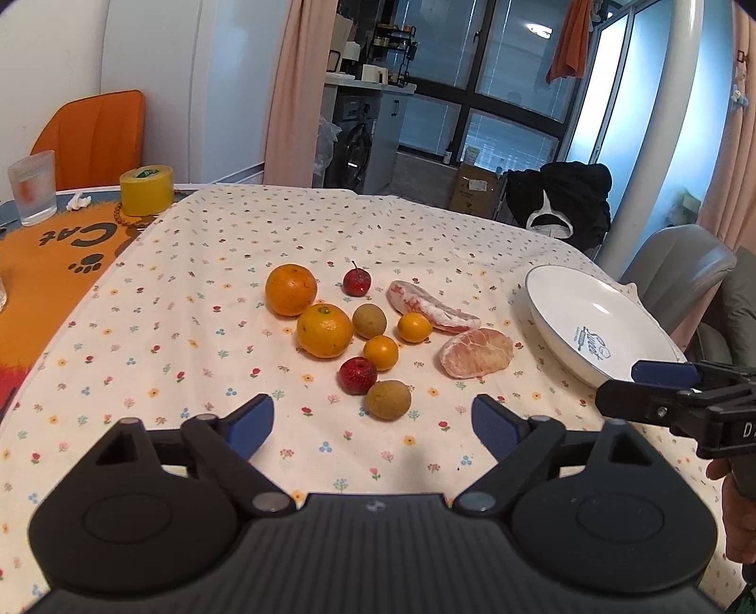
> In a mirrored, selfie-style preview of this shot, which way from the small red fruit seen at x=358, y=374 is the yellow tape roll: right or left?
right
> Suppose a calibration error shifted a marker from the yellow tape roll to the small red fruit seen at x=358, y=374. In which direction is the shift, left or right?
right
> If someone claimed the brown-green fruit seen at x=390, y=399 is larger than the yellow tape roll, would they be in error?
yes
